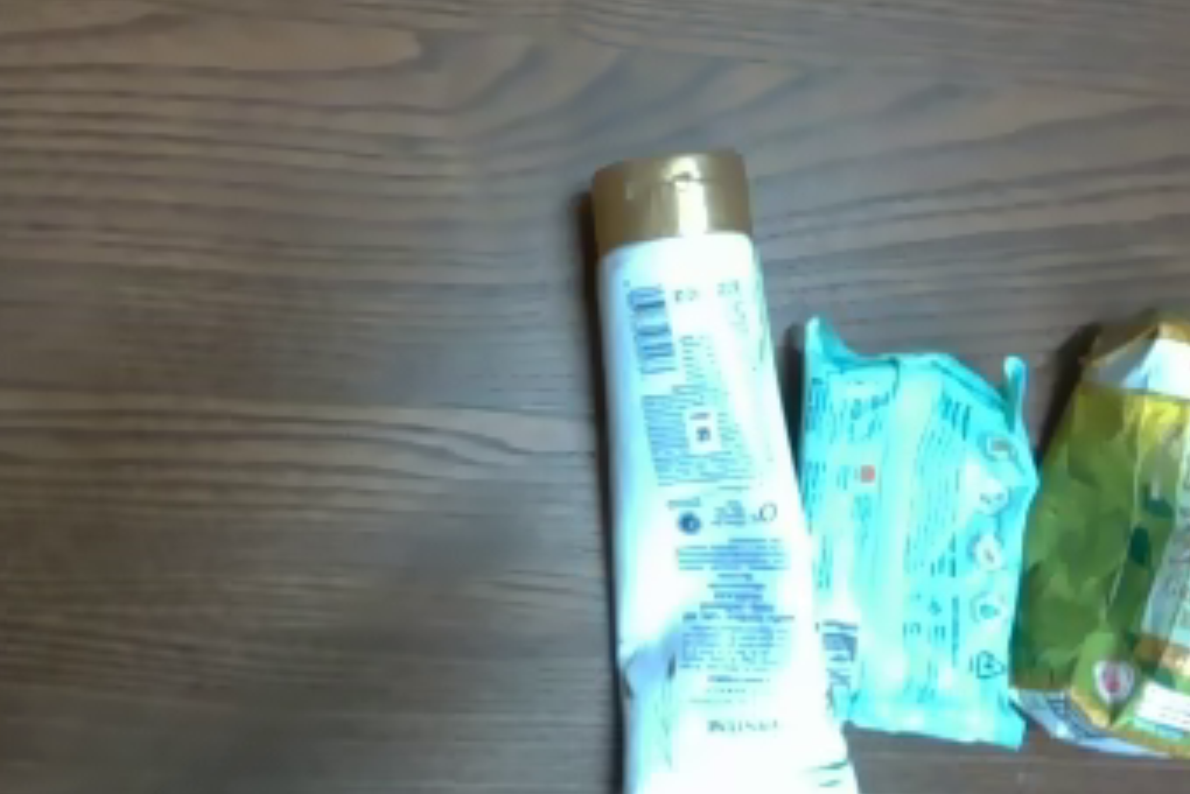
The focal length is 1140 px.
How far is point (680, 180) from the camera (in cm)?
33.2
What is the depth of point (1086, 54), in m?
0.40
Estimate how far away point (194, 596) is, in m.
0.35
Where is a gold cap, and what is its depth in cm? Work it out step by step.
Position in the image: (663, 197)
Endpoints: (594, 210), (746, 188)
Size in pixels = √((746 − 594)² + (210 − 188)²) = 154 px
True size ≈ 4.6 cm
Depth = focal length × true size ÷ size in pixels = 1140 × 4.6 ÷ 154 = 34.1 cm
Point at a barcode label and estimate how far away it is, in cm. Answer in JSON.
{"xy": [649, 302], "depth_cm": 33.2}
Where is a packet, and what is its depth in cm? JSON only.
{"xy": [1184, 400], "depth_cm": 34.1}
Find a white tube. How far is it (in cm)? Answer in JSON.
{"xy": [733, 750], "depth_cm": 34.0}
